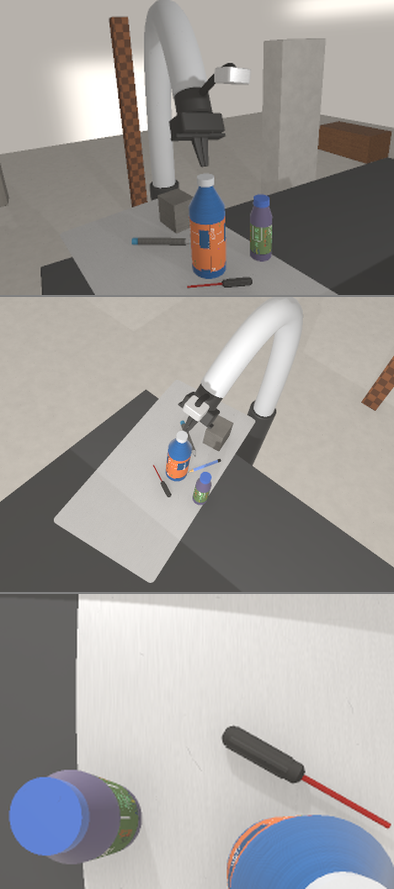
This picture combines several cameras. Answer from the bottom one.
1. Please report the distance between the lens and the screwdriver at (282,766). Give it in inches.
12.8
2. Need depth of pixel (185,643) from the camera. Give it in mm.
352
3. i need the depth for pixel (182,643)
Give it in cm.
35.3
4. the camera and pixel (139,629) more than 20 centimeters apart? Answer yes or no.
yes
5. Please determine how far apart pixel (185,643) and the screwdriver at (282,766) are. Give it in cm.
9.7
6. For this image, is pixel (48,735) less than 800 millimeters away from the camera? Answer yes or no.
yes
